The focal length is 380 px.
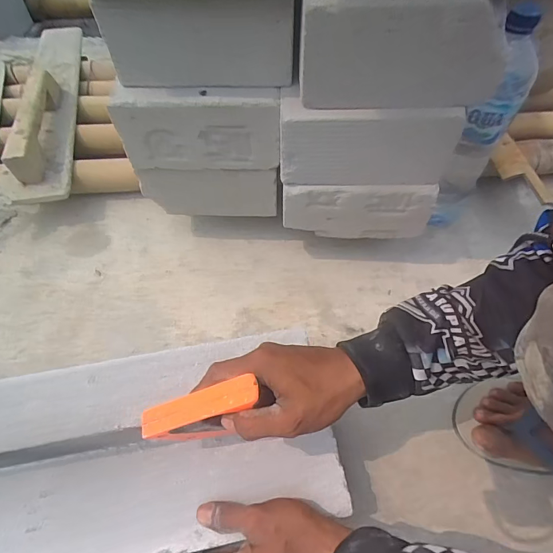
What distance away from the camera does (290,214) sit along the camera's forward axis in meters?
0.519

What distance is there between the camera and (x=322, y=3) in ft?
1.053

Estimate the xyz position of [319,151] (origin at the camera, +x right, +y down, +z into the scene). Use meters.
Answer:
(0.049, -0.145, 0.436)

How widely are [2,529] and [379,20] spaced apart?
0.574 m

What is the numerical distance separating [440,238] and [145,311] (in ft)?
1.648

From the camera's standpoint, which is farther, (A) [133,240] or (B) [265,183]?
(A) [133,240]

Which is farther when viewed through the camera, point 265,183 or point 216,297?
point 216,297

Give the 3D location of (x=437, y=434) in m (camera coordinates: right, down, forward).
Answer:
(0.198, 0.195, 0.472)

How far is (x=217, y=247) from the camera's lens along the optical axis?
25.03 inches

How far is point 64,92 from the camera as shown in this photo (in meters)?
0.732

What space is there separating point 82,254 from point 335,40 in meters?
0.497

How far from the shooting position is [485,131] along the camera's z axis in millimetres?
488

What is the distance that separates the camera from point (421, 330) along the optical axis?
31.0cm

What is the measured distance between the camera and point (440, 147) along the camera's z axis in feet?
1.415

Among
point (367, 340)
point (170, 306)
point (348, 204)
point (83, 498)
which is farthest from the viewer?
point (170, 306)

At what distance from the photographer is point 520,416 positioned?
45.8cm

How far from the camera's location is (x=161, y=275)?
0.597m

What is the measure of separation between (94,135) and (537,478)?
864 millimetres

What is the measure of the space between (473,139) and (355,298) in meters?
0.268

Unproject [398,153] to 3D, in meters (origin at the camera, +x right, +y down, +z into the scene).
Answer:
(0.140, -0.142, 0.436)

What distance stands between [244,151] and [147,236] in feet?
0.839

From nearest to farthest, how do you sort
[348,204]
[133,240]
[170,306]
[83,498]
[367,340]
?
[367,340] < [83,498] < [348,204] < [170,306] < [133,240]

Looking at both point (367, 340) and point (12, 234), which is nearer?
point (367, 340)
